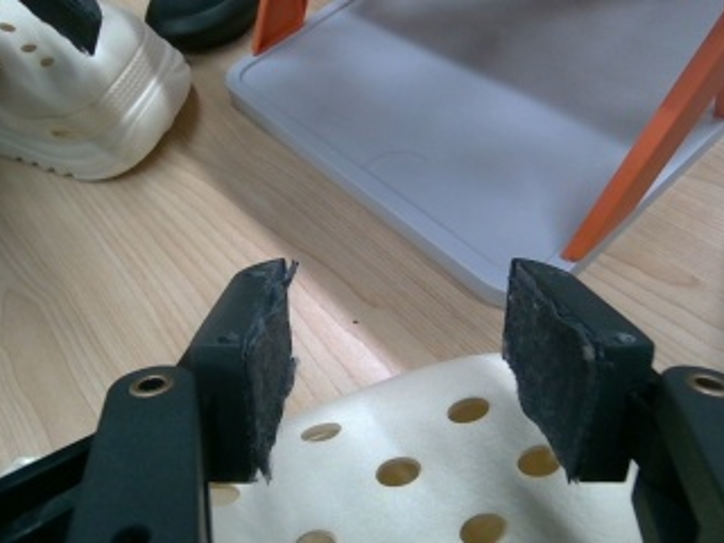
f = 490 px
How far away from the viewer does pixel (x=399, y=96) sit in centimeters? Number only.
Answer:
27.4
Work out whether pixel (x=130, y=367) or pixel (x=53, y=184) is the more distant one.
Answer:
pixel (x=53, y=184)
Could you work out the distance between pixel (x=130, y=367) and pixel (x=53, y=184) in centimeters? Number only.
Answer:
15.0
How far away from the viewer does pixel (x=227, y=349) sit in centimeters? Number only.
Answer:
7.0
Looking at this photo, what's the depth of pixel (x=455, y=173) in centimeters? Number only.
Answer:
23.5
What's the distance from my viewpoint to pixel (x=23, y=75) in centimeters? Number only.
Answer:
24.8
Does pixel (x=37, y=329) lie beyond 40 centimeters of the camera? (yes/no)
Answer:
No
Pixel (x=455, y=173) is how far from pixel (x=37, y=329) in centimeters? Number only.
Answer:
21.6
